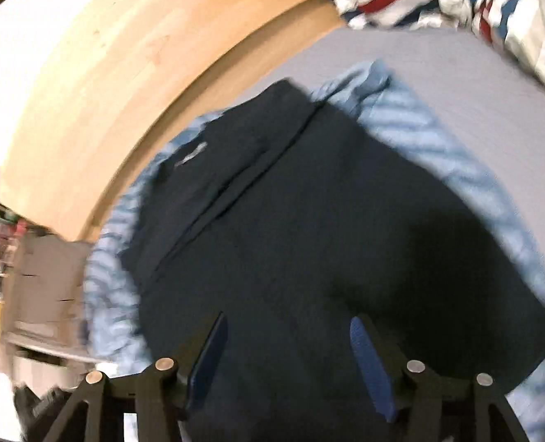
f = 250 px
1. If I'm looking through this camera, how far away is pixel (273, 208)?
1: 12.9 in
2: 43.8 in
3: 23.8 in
1: 12.9 in
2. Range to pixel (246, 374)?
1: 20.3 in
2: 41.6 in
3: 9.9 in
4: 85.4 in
3: 9.9 in
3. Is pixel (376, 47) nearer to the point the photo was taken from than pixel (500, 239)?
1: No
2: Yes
1: No
